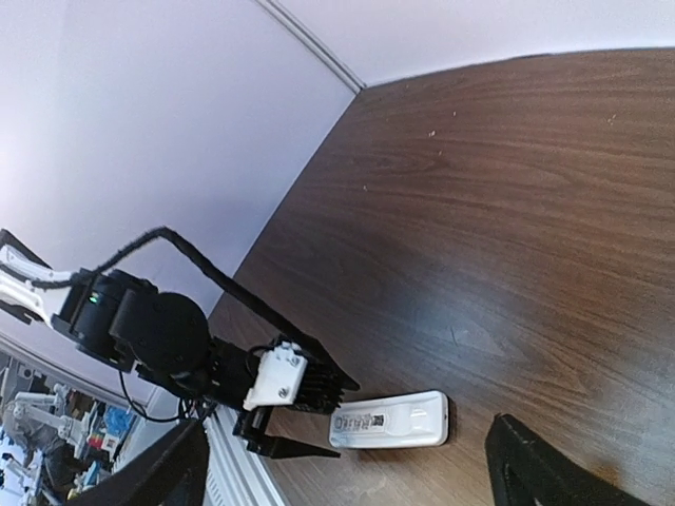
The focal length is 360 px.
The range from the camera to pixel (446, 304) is 13.9in.
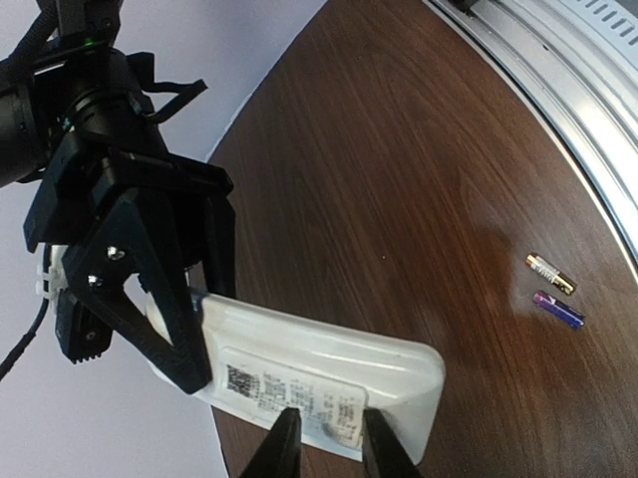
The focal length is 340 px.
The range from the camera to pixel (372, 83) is 14.3in.
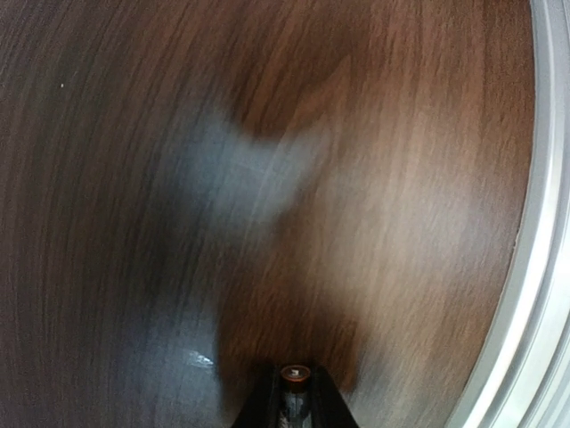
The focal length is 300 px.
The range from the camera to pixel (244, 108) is 3.6in.
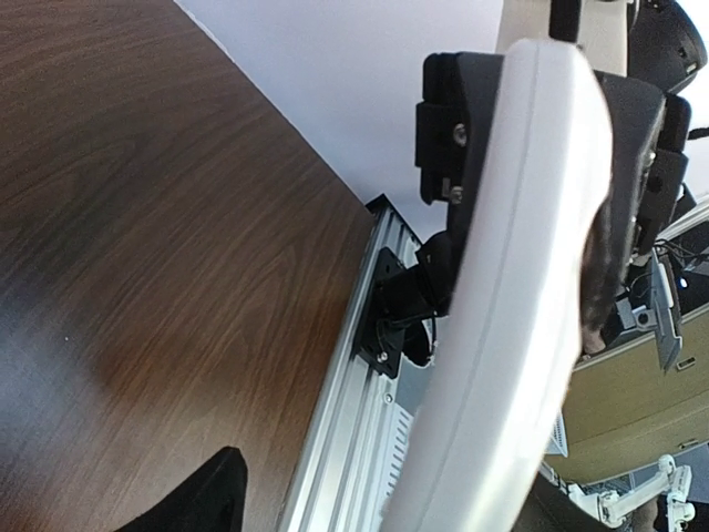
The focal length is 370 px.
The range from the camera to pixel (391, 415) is 15.4in.
